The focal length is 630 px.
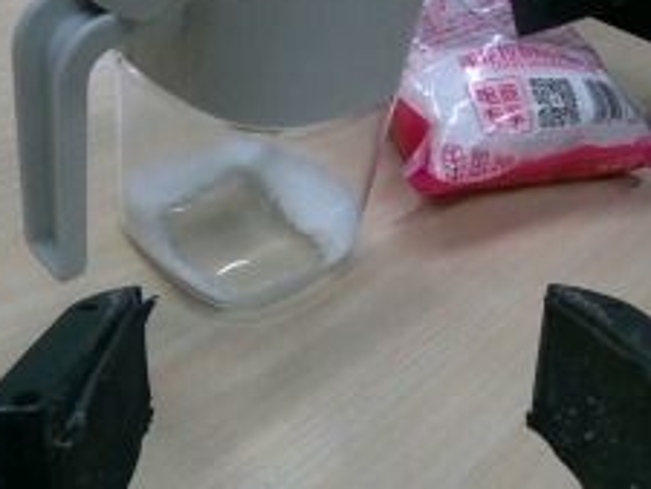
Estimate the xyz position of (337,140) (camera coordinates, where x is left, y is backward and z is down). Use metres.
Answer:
(-0.003, -0.172, -0.028)

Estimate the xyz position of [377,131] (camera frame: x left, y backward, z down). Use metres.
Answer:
(-0.015, -0.188, -0.033)

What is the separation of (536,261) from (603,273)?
0.091 feet

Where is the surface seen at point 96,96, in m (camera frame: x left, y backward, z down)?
(0.105, -0.288, -0.068)

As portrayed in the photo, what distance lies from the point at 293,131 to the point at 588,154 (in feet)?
0.55

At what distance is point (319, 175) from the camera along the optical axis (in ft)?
0.59

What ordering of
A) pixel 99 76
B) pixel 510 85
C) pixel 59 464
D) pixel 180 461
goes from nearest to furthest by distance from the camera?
pixel 59 464 < pixel 180 461 < pixel 510 85 < pixel 99 76

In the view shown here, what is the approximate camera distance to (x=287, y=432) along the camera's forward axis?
0.552 feet

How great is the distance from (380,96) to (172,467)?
0.367 ft

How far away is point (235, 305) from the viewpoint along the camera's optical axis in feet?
0.65

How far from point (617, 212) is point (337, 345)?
169 mm

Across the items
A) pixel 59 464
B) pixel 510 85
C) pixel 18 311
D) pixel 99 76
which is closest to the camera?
pixel 59 464

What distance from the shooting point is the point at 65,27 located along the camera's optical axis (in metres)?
0.14

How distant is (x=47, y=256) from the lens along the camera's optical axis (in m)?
0.17

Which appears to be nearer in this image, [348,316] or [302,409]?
[302,409]

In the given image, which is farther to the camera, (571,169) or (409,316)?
(571,169)

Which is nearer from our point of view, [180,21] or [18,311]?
[180,21]

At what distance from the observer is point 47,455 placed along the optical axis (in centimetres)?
6.3

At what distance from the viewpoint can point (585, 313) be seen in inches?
3.53

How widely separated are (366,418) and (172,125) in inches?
3.81

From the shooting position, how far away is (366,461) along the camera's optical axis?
6.55 inches

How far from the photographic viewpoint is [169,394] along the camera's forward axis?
0.558 ft

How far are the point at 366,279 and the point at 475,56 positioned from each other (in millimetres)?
112
